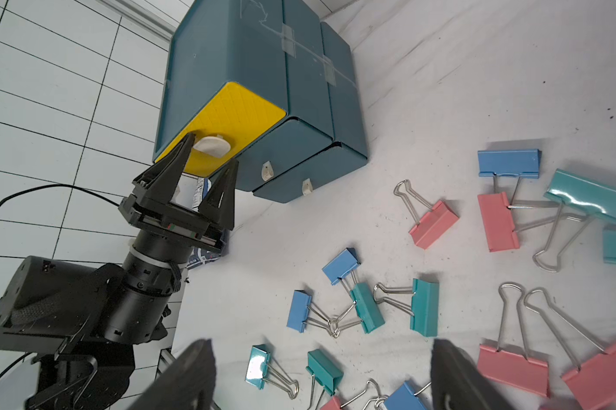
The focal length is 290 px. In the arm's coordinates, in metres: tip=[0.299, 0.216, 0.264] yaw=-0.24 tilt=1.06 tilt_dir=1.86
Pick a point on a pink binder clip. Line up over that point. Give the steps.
Pink binder clip: at (615, 372)
Going straight down, the gripper lands at: (507, 332)
Error right in the image ≈ 0.065 m
Error up in the image ≈ -0.022 m
Image right, in the arm's axes = (cos(yaw), sin(yaw)) = (cos(-0.24), sin(-0.24)) = (0.971, -0.238)
Image up, in the arm's axes = (-sin(yaw), cos(yaw)) = (0.238, 0.971)
Move = error right × image right + error up × image up = 0.065 × (0.971, -0.238) + (-0.022) × (0.238, 0.971) = (0.058, -0.037) m
Goal = tip + move = (0.299, 0.216) + (0.058, -0.037) = (0.357, 0.179) m
Length of the move = √(0.058² + (-0.037)²) = 0.069 m
Lined up before the move (within 0.02 m)? 0.069 ≥ 0.02, so no
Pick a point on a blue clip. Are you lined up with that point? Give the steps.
Blue clip: at (342, 266)
Going straight down, the gripper lands at: (507, 332)
Error right in the image ≈ -0.178 m
Error up in the image ≈ 0.071 m
Image right, in the arm's axes = (cos(yaw), sin(yaw)) = (cos(-0.24), sin(-0.24)) = (0.971, -0.238)
Image up, in the arm's axes = (-sin(yaw), cos(yaw)) = (0.238, 0.971)
Move = error right × image right + error up × image up = -0.178 × (0.971, -0.238) + 0.071 × (0.238, 0.971) = (-0.156, 0.111) m
Goal = tip + move = (0.299, 0.216) + (-0.156, 0.111) = (0.143, 0.327) m
Length of the move = √((-0.156)² + 0.111²) = 0.191 m
Lined up (within 0.02 m)? 0.191 ≥ 0.02, so no
